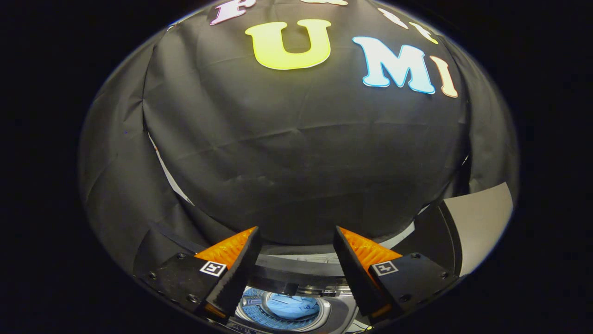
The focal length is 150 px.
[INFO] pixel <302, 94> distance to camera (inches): 18.8
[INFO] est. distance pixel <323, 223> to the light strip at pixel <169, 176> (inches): 33.7
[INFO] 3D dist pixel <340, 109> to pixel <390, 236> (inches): 44.1
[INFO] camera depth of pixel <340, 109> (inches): 20.0
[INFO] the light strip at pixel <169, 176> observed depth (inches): 19.2
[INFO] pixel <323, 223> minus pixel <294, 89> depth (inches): 14.7
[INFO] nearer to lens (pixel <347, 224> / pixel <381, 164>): pixel <381, 164>
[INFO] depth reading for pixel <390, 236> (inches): 37.7
